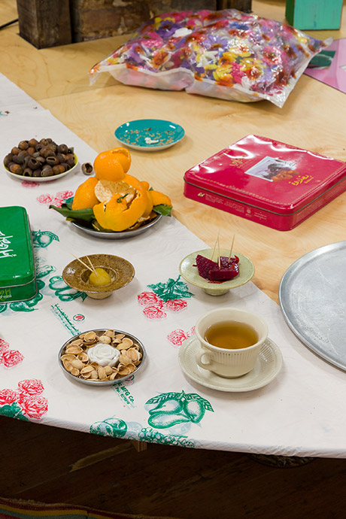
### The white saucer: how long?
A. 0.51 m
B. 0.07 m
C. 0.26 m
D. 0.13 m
D

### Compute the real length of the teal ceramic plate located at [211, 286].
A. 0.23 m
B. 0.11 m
B

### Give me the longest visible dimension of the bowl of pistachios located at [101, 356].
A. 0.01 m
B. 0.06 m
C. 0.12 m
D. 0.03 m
C

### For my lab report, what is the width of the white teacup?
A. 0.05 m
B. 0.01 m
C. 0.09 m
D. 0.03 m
C

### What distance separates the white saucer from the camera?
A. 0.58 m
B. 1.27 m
B

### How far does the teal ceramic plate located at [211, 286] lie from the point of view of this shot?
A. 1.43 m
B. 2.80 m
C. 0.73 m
A

